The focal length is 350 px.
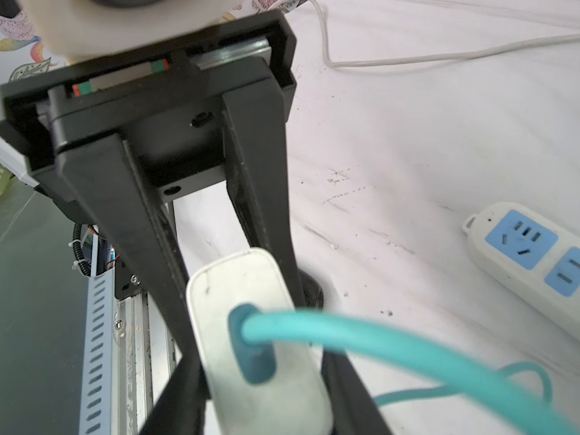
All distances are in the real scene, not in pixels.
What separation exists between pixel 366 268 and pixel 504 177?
146mm

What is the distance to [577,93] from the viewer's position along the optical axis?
0.338 meters

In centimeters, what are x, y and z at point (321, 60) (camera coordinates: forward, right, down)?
(49.3, 4.6, -21.9)

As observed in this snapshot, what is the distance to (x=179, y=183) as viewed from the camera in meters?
0.131

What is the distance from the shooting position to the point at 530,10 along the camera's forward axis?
39.9 cm

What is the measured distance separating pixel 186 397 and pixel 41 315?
50.2cm

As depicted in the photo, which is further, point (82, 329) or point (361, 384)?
point (82, 329)

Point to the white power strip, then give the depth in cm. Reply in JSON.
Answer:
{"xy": [555, 260], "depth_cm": 26.3}

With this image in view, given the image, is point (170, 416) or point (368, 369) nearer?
point (170, 416)

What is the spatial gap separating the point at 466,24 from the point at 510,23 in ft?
0.147

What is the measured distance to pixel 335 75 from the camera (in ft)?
1.529

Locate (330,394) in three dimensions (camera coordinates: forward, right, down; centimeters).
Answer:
(8.7, 0.9, 3.8)

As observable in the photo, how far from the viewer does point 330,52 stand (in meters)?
0.494

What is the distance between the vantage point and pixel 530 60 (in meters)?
0.371

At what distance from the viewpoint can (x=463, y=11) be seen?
1.430 feet

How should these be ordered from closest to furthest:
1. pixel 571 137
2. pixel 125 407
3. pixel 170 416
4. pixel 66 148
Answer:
pixel 170 416, pixel 66 148, pixel 571 137, pixel 125 407

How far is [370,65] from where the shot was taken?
1.476ft

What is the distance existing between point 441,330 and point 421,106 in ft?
0.737
